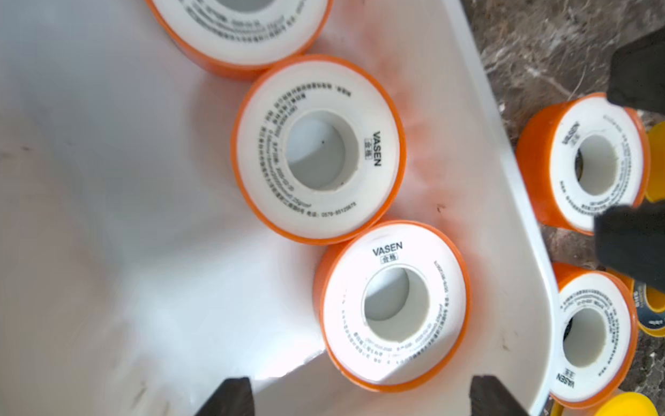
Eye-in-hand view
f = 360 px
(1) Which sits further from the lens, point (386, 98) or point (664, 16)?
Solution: point (664, 16)
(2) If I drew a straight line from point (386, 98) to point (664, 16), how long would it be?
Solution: 0.218 meters
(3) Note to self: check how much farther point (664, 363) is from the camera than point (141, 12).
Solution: 0.093 meters
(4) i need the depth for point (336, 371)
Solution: 0.181 meters
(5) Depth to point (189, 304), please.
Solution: 0.164 meters
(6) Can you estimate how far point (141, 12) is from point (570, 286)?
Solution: 0.237 meters
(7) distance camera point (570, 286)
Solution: 0.186 meters
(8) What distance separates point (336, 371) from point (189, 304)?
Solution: 0.075 meters
